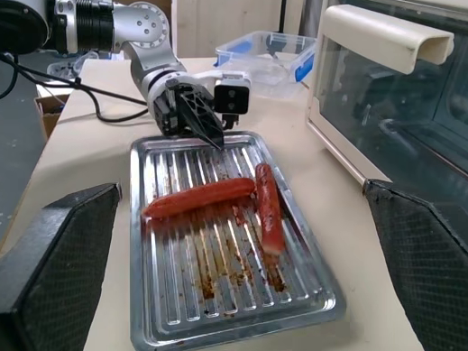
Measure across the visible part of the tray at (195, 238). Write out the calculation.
Physical size: about 15.5 cm
Edge pixels: (131, 251), (302, 217)
Size in the image = sqrt((302 - 131)^2 + (251 - 217)^2) = 174 px
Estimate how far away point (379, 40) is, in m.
0.281
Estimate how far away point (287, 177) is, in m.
0.426
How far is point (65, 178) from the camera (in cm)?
37.2
